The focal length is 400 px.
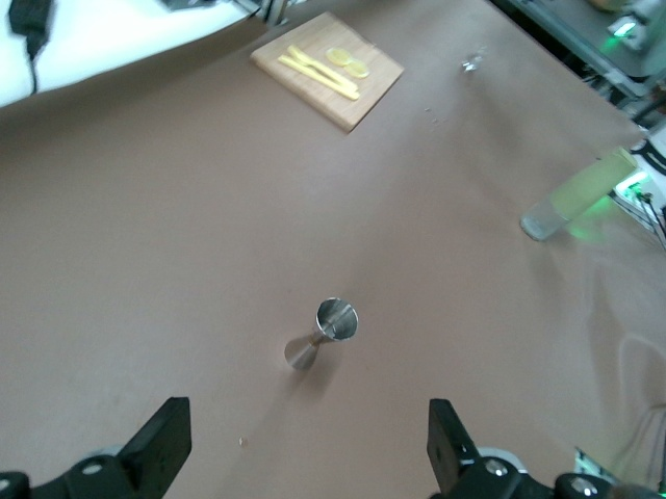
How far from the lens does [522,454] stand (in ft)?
1.874

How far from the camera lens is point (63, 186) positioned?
19.35 inches

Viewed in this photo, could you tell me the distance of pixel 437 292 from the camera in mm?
668

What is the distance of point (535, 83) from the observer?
1408mm

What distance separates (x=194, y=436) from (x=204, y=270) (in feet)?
0.641

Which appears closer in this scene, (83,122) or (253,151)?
(83,122)

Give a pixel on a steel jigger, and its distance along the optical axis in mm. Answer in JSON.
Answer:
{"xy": [324, 334], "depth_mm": 410}

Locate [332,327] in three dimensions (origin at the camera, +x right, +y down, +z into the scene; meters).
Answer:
(-0.005, 0.079, 0.429)

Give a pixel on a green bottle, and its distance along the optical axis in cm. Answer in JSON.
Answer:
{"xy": [579, 197], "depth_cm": 77.7}

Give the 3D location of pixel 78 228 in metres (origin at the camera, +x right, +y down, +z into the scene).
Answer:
(-0.305, -0.030, 0.473)

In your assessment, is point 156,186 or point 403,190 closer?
point 156,186

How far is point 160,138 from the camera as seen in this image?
59.1 cm

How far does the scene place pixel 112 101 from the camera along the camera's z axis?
1.936ft

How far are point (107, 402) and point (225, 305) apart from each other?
16.1 centimetres

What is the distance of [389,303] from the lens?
2.016 ft

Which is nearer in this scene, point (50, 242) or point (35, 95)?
point (50, 242)

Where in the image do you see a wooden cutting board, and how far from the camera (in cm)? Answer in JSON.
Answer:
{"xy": [380, 78], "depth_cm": 92.0}

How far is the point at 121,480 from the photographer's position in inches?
3.89

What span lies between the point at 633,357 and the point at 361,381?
0.632 meters

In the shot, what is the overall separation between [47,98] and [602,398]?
994 millimetres
